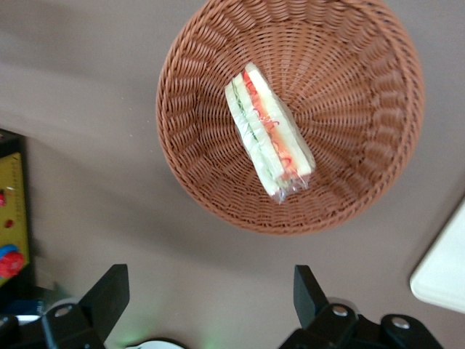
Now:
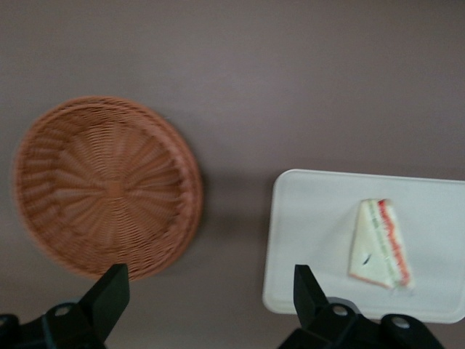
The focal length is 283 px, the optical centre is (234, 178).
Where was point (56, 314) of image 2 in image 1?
on the gripper
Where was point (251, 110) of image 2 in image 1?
out of view
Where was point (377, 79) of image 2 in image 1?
out of view
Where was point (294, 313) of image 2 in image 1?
[439, 306]
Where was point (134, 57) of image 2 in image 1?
out of view
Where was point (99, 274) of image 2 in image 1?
[240, 220]
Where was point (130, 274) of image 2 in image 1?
[274, 229]
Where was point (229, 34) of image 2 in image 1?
out of view
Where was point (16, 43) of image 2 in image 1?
out of view
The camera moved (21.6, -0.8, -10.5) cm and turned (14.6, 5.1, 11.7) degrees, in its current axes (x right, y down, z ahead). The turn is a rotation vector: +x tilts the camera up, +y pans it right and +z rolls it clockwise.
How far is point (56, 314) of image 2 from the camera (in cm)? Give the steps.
Match in image 1: it moves with the camera, so can't triangulate
Depth ≈ 10.2 cm
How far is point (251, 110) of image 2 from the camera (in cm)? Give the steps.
Match in image 1: out of view, so can't triangulate
Depth ≈ 45.4 cm
